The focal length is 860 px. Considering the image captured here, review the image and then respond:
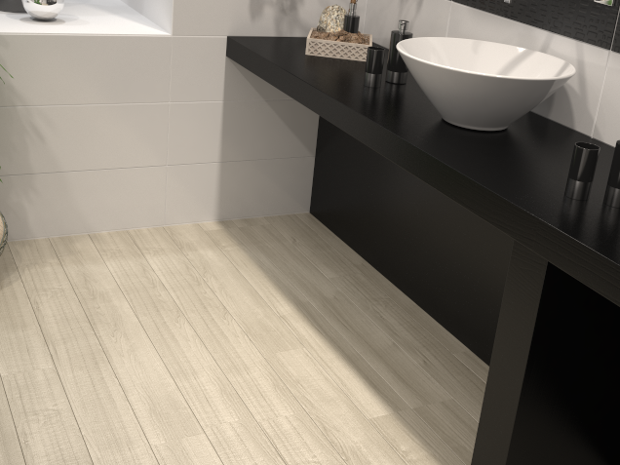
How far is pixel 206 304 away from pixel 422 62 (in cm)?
128

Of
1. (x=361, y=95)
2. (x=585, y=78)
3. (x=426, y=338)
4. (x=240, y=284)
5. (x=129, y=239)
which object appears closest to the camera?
(x=585, y=78)

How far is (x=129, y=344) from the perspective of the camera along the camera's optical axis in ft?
9.63

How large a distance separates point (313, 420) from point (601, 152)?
46.6 inches

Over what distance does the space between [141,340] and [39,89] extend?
1.11m

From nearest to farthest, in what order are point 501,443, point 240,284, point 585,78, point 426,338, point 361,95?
point 501,443 < point 585,78 < point 361,95 < point 426,338 < point 240,284

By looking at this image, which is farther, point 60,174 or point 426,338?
point 60,174

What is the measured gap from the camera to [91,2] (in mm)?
4021

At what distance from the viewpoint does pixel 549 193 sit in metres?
2.15

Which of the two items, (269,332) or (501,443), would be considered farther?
(269,332)

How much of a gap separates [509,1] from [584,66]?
1.09 ft

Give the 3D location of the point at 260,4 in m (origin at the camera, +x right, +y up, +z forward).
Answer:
(-0.21, 0.96, 3.63)

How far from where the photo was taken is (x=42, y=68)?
335 centimetres

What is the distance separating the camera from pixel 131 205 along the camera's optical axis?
374 centimetres

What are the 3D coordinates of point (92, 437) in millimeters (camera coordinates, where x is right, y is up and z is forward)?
(-604, -568, 2474)

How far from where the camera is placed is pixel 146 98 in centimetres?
358

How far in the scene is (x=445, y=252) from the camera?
10.4 ft

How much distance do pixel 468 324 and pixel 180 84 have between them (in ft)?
5.08

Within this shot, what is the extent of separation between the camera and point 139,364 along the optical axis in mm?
2832

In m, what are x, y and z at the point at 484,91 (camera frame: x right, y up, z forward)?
(0.50, 0.41, 2.44)

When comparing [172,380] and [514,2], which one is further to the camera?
[514,2]

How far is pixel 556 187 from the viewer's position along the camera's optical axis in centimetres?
220

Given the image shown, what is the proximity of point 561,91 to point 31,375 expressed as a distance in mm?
1908
